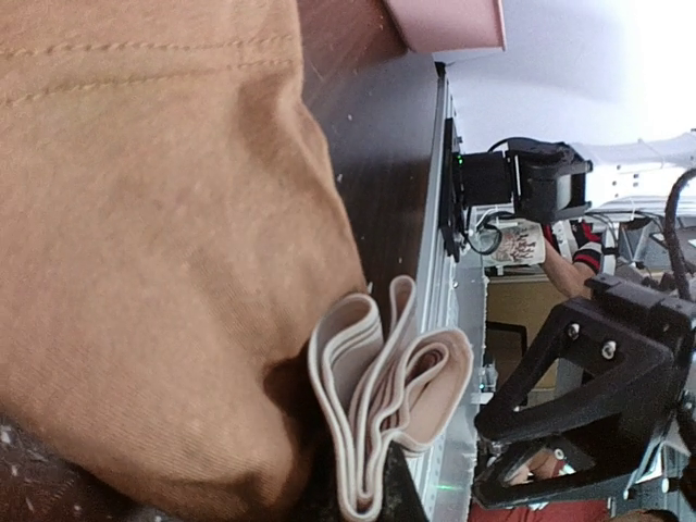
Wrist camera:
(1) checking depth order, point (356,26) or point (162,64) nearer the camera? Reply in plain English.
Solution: Point (162,64), it seems.
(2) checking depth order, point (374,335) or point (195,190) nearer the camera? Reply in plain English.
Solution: Point (195,190), it seems.
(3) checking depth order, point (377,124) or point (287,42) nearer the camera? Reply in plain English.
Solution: Point (287,42), it seems.
